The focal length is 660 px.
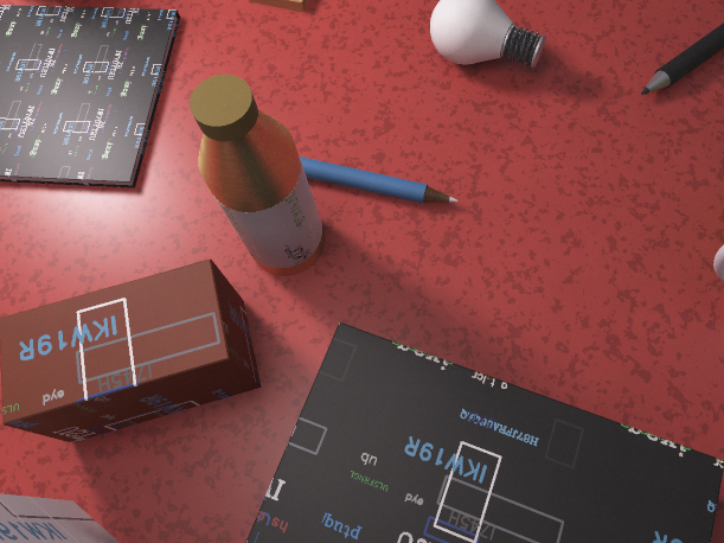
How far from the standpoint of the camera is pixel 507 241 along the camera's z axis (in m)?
0.453

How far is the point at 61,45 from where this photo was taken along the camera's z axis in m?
0.539

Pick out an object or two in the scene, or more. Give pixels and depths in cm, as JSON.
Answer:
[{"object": "marker", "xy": [372, 181], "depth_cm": 46.4}]

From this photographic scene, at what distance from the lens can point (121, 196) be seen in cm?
49.3

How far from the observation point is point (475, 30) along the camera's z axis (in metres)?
0.464

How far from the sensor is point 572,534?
1.067ft

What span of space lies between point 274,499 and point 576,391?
0.195 metres

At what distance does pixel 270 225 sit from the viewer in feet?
1.263

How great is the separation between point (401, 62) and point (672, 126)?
210 millimetres

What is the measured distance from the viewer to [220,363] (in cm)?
36.5

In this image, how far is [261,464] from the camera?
41.4 centimetres

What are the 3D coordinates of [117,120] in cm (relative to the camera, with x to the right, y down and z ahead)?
(-18.5, -11.5, 50.7)

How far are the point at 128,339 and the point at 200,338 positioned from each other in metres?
0.040

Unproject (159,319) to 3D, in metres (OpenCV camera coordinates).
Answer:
(-0.112, 0.026, 0.373)
